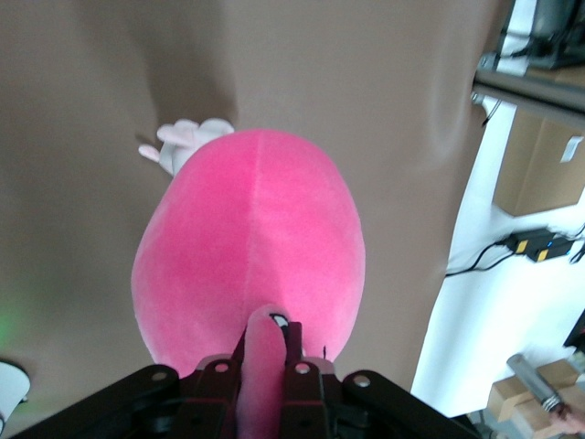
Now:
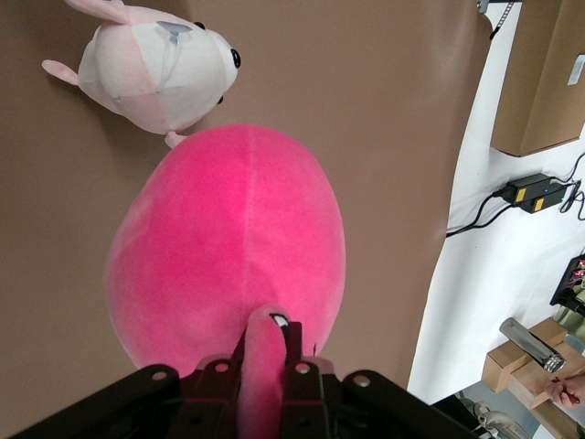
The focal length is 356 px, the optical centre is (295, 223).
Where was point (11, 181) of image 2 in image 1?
[110, 218]
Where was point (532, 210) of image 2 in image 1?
[535, 260]
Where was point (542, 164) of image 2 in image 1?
[547, 220]
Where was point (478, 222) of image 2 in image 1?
[480, 266]
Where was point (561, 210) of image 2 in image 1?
[571, 261]
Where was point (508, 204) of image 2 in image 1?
[511, 253]
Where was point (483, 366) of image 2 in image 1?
[488, 394]
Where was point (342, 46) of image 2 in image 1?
[354, 129]
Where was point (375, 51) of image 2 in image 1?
[381, 133]
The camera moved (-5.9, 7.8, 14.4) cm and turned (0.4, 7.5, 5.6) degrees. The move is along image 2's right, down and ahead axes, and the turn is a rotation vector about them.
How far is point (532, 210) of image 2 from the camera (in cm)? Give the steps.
Match in image 1: (535, 260)
Lens distortion: small
Without the rotation = (535, 260) rotated by (-0.4, -7.5, -5.6) degrees = (475, 240)
Shift in x = 475 - 532 = -57 px
Pixels from centre = 475 - 295 = 180 px
Depth = (focal length * move right - pixels from centre * move ahead) / shift = (356 * (-5.9) - 180 * 14.4) / (-57) = (-2100.4 - 2592) / (-57) = -4692.4 / (-57) = 82.3 cm
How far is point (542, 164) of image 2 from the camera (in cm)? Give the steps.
Match in image 1: (547, 220)
Lens distortion: small
Without the rotation = (547, 220) rotated by (-0.4, -7.5, -5.6) degrees = (481, 202)
Shift in x = 481 - 542 = -61 px
Pixels from centre = 481 - 295 = 186 px
Depth = (focal length * move right - pixels from centre * move ahead) / shift = (356 * (-5.9) - 186 * 14.4) / (-61) = (-2100.4 - 2678.4) / (-61) = -4778.8 / (-61) = 78.3 cm
